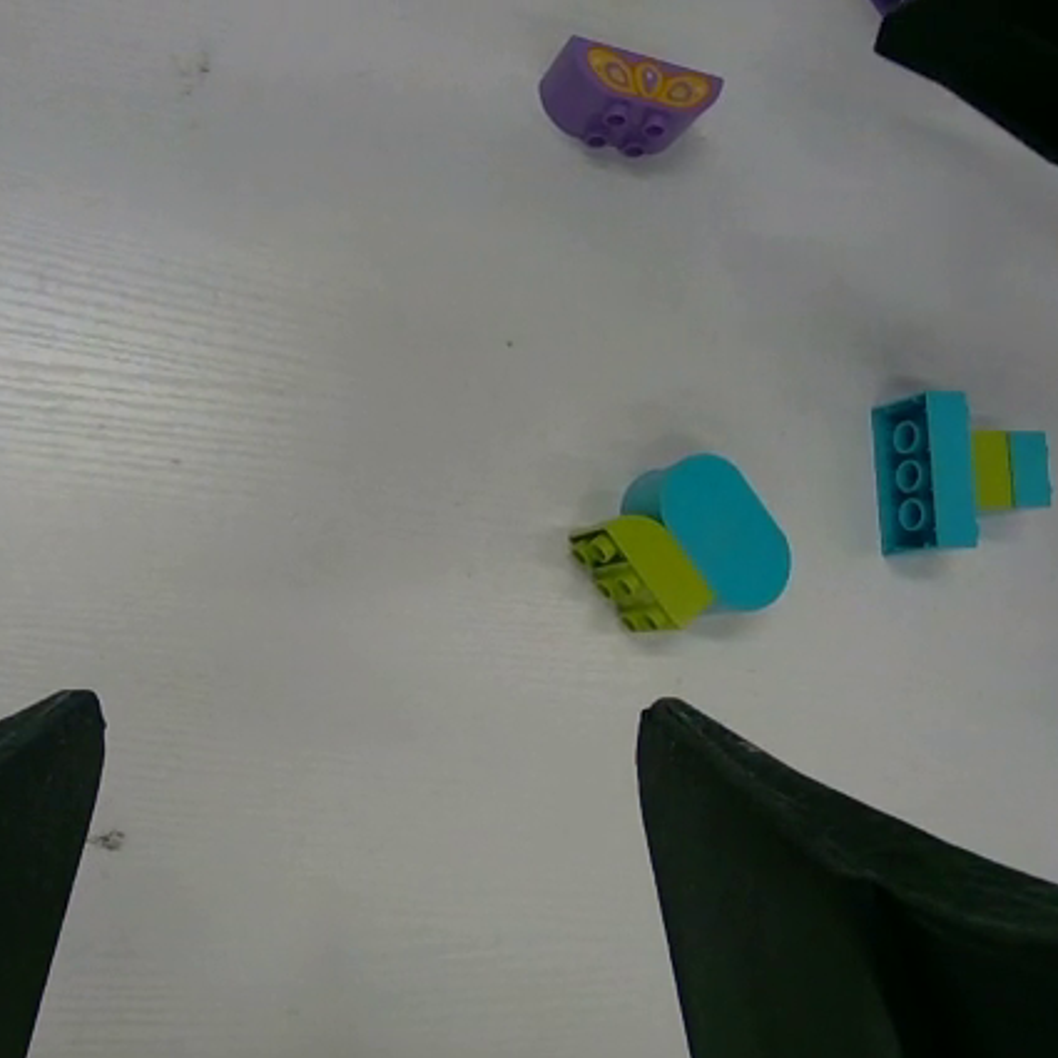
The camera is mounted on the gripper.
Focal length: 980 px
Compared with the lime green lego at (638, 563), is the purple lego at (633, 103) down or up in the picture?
up
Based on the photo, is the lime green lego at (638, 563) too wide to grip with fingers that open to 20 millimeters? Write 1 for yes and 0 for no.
1
